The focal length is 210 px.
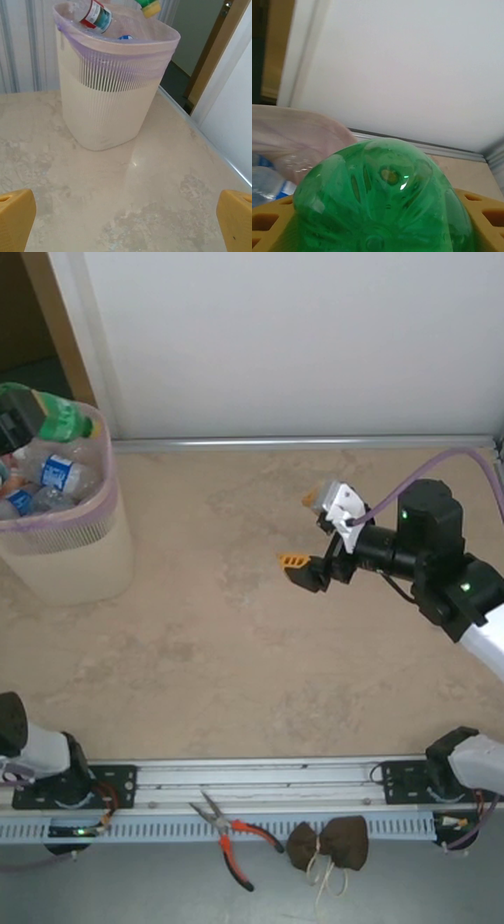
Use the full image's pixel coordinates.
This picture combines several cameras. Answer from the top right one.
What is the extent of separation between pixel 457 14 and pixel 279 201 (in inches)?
21.46

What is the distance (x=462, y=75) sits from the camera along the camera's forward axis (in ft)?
2.086

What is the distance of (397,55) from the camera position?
1.803 ft

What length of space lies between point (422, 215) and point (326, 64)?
1.768ft

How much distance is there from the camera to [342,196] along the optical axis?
0.217 ft

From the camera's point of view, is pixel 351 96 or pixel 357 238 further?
pixel 351 96

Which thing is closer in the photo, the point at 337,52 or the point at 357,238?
the point at 357,238

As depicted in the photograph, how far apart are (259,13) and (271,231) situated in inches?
87.72

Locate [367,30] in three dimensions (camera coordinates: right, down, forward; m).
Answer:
(-0.024, -0.227, 0.485)

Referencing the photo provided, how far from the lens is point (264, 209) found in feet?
0.243

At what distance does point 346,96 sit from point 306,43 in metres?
0.200

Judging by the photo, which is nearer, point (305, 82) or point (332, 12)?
point (332, 12)

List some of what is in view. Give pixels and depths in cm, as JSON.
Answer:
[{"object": "glossy green bottle", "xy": [383, 205], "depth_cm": 6.5}]

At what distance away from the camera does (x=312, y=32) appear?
1.549 feet

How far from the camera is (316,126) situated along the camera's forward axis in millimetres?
299

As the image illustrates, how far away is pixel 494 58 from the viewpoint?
23.64 inches

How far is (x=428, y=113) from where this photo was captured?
76.5cm

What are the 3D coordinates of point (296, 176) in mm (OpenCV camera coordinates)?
(-117, 72, 292)
